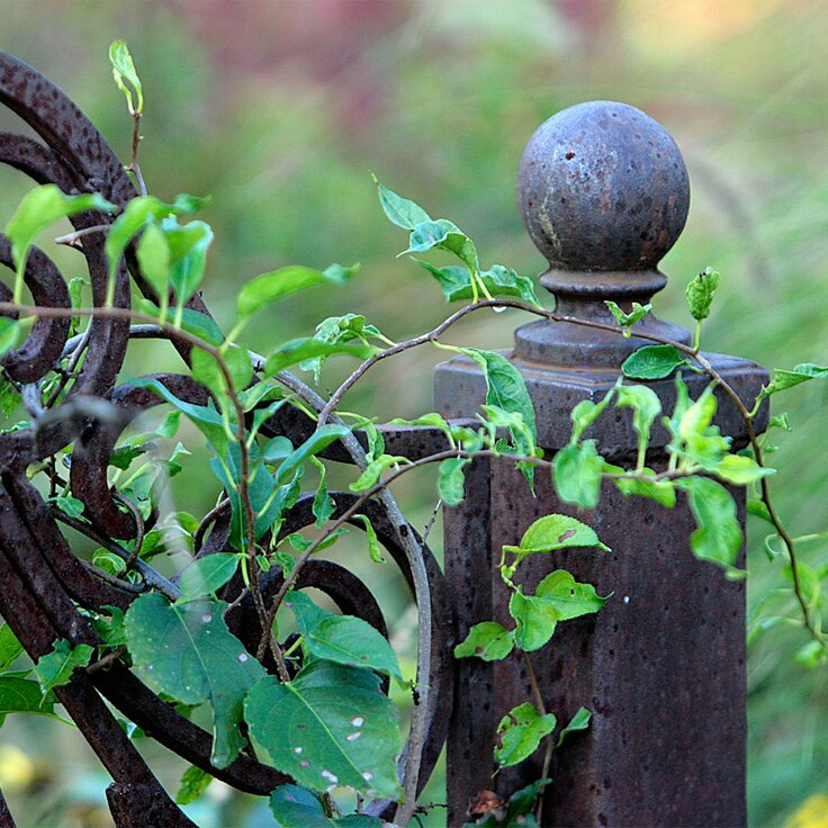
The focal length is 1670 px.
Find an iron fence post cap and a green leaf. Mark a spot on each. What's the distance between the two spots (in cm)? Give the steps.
Iron fence post cap: pixel (603, 189), depth ≈ 65.2 cm
Green leaf: pixel (194, 663), depth ≈ 56.7 cm
Difference in the image plane ≈ 22.8 cm
Depth difference = 65.2 - 56.7 = 8.5 cm
Total distance = sqrt(difference in the image plane^2 + depth difference^2) = sqrt(22.8^2 + 8.5^2) = 24.3 cm
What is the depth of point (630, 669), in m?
0.67
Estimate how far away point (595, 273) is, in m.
0.67
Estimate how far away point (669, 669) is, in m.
0.68
